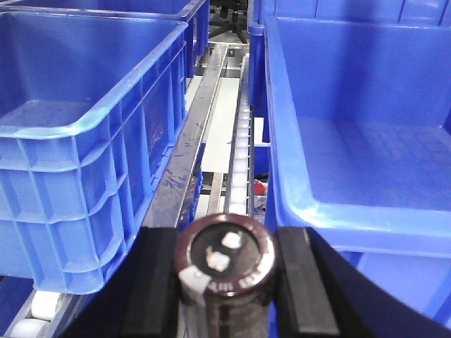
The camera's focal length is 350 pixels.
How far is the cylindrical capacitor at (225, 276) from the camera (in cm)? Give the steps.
Real size ≈ 2.4 cm
Opposite edges: (178, 276), (273, 276)
Apparent size = 273 − 178 = 95 px
Distance from the camera = focal length × real size / apparent size = 350 × 2.4 / 95 = 8.8 cm
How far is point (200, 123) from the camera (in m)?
0.604
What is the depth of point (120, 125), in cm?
30.2
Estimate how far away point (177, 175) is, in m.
0.469
